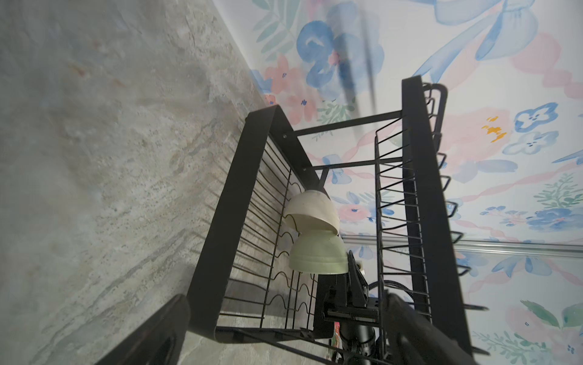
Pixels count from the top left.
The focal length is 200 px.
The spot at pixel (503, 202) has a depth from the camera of 22.9 in.
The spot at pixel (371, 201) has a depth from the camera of 28.1 in.
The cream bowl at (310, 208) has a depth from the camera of 14.2 in.
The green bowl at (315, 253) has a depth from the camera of 13.3 in.
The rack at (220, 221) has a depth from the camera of 9.1 in.
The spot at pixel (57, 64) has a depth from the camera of 5.8 in.
